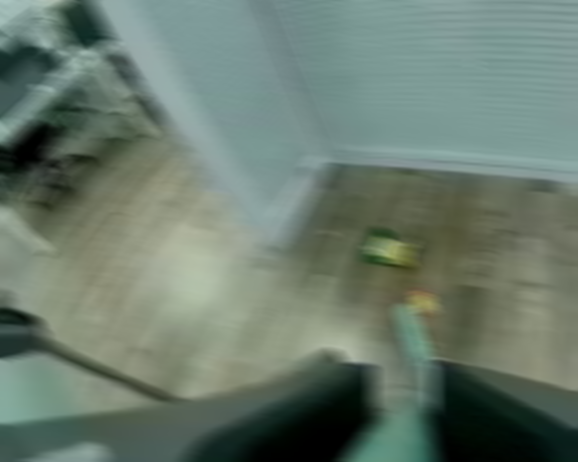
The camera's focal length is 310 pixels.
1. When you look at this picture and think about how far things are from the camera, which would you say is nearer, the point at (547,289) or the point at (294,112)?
the point at (547,289)
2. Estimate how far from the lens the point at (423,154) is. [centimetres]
104.5 cm
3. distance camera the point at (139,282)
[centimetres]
138.6 cm
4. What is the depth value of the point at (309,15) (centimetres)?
85.8 cm
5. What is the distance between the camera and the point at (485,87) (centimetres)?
72.3 cm
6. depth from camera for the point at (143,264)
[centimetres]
145.6 cm
